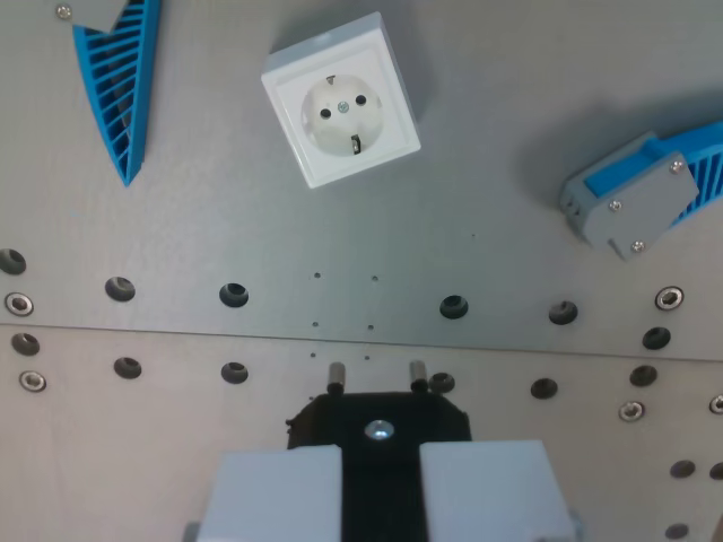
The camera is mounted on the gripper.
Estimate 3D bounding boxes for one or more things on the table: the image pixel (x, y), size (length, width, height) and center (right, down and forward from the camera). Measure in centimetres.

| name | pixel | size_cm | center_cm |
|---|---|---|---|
| white power socket | [339, 97] | [6.3, 6.1, 5.2] | [-0.9, -8.9, 35.1] |

